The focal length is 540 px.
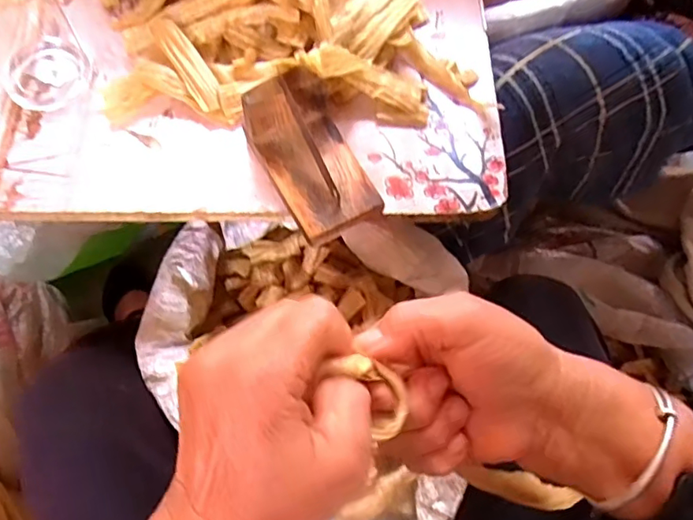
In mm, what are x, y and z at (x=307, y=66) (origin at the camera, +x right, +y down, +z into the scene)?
(-27, -132, 375)

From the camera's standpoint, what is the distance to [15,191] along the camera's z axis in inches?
15.58

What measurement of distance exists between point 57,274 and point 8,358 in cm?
19.0

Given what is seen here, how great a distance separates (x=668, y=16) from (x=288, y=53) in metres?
0.41

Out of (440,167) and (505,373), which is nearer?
(505,373)

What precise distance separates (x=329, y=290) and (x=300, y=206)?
0.11 meters

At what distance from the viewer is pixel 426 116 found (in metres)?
0.44

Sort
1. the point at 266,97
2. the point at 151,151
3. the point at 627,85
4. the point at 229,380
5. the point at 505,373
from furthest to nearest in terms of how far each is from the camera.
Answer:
the point at 627,85
the point at 151,151
the point at 266,97
the point at 505,373
the point at 229,380

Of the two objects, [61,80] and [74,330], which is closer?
[61,80]

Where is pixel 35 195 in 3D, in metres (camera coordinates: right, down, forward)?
(-0.231, -0.048, 0.396)

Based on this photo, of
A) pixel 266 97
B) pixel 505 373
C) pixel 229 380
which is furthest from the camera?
pixel 266 97

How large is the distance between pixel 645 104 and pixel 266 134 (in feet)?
1.24

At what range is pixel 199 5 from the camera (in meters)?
0.44

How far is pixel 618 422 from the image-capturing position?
0.804ft

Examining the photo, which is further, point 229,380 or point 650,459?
point 650,459

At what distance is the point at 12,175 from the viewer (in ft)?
1.31

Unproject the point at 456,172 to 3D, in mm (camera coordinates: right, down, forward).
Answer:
(84, -66, 421)

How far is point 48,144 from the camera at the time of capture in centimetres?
41.3

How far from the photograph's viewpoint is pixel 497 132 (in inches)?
17.15

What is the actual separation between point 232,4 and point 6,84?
190 mm

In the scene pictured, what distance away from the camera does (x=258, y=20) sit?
43.9 centimetres

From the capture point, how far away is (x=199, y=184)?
408 millimetres

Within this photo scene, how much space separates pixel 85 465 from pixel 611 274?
2.153 feet
